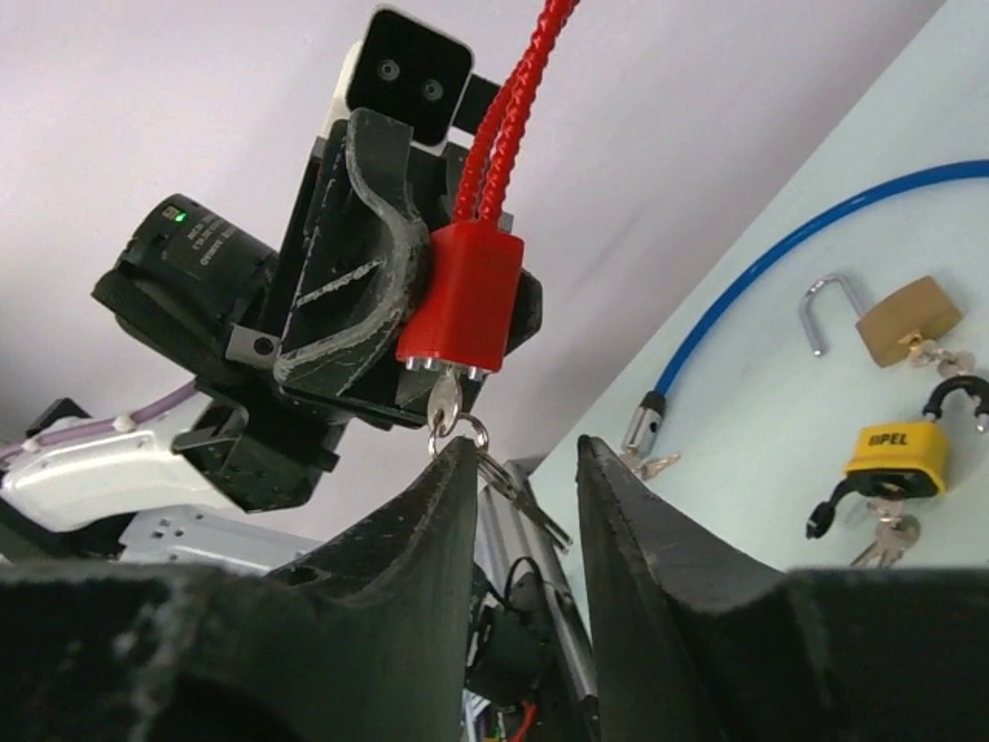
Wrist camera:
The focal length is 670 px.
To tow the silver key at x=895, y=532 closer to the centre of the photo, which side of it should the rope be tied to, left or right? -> left
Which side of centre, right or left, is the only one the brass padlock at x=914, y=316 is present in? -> right
